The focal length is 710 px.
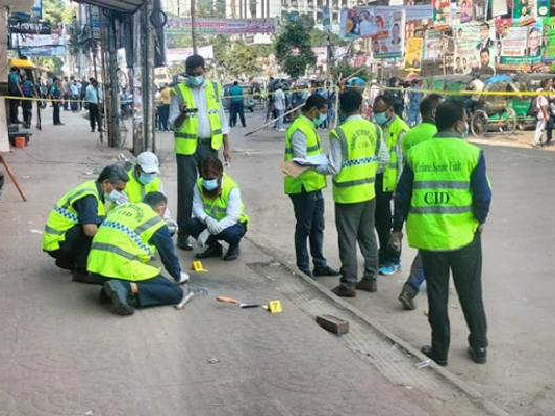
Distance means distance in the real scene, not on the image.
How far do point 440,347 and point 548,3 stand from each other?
98.3 ft

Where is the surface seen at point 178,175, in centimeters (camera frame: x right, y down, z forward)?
(-103, -34, 735)

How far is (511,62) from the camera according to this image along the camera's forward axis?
31971 mm

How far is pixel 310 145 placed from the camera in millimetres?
6409

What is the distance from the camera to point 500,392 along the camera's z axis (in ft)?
14.3

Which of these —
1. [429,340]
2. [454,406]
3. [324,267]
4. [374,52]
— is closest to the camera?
[454,406]

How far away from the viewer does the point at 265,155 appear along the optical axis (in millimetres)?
17029

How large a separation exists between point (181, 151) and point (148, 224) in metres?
2.23

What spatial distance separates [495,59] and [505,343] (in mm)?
30945

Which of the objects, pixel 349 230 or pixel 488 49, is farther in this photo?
pixel 488 49

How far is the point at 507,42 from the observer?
32.2 m

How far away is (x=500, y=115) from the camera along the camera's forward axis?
21567 millimetres

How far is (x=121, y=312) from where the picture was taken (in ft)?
16.7

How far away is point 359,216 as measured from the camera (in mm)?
6100

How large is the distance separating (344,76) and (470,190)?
33320 mm

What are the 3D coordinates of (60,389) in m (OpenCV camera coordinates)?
(-1.21, 1.01, 3.91)

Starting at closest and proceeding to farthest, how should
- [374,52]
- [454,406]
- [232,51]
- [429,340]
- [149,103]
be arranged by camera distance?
[454,406] < [429,340] < [149,103] < [374,52] < [232,51]

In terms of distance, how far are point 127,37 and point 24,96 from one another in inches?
359

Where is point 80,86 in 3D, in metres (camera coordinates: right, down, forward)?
(-11.09, -6.84, 39.52)

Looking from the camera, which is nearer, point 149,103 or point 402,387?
point 402,387

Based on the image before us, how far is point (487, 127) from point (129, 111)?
1522 centimetres

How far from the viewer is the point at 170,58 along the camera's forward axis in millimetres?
49936

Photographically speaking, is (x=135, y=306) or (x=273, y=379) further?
(x=135, y=306)
